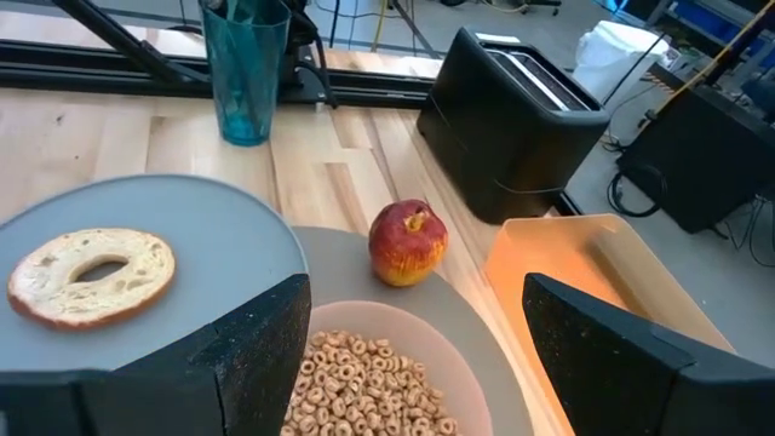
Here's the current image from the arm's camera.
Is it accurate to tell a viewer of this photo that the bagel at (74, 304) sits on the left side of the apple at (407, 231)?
Yes
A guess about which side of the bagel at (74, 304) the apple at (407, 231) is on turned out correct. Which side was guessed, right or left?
Right
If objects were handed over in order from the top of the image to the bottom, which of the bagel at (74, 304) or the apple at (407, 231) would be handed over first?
The apple
